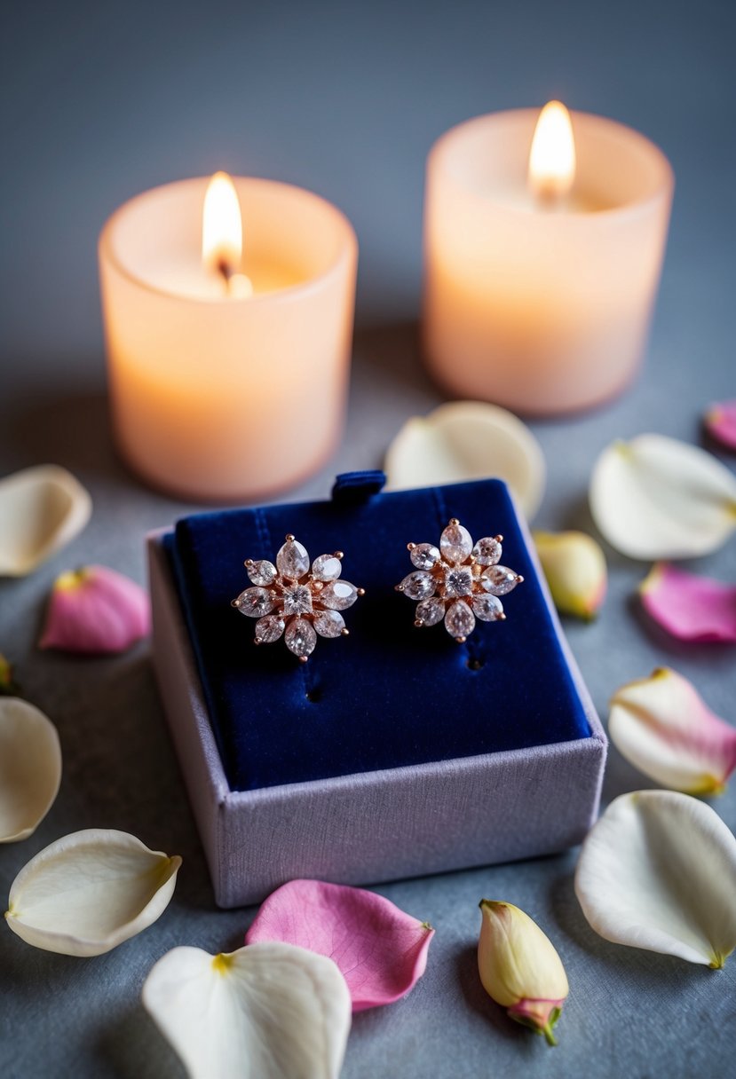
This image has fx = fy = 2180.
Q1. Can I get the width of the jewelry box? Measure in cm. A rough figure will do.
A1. 7 centimeters

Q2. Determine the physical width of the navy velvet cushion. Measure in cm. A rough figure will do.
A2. 6 centimeters

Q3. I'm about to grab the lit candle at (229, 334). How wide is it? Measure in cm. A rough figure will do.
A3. 6 centimeters

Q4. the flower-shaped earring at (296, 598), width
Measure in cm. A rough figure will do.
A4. 2 centimeters

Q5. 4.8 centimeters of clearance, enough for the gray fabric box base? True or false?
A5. false

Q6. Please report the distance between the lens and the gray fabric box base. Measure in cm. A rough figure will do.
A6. 32 centimeters

